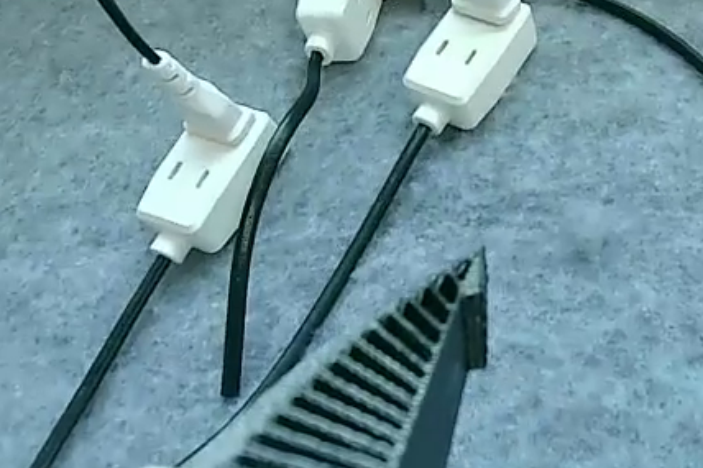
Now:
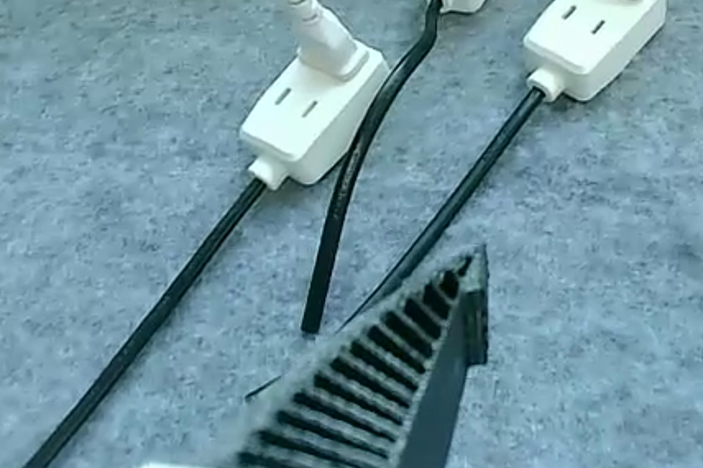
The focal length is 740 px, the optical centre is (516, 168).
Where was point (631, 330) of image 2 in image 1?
[536, 340]
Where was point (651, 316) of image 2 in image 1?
[554, 323]
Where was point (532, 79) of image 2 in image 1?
[417, 116]
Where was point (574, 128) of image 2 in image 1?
[463, 157]
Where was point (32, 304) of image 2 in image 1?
out of view
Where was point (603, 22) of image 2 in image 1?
[475, 51]
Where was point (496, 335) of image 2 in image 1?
hidden
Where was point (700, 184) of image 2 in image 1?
[586, 191]
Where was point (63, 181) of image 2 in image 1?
out of view
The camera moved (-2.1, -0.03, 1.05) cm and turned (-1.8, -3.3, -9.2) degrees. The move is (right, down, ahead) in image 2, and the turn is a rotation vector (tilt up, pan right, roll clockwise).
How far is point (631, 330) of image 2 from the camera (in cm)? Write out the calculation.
Match in image 1: (536, 340)
Lens distortion: small
Without the rotation = (536, 340) rotated by (1.8, 3.3, 9.2) degrees = (552, 320)
Shift in x = 552 - 631 = -79 px
Pixels from centre = 552 - 516 = 36 px
Depth = (focal length * move right - pixels from centre * move ahead) / shift = (740 * (-2.1) - 36 * 1.05) / (-79) = (-1554 - 37.8) / (-79) = -1591.8 / (-79) = 20.1 cm
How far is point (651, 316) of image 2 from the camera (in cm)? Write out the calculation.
Match in image 1: (554, 323)
Lens distortion: small
Without the rotation = (554, 323) rotated by (1.8, 3.3, 9.2) degrees = (573, 307)
Shift in x = 573 - 651 = -78 px
Pixels from centre = 573 - 516 = 57 px
Depth = (focal length * move right - pixels from centre * move ahead) / shift = (740 * (-2.1) - 57 * 1.05) / (-78) = (-1554 - 59.85) / (-78) = -1613.85 / (-78) = 20.7 cm
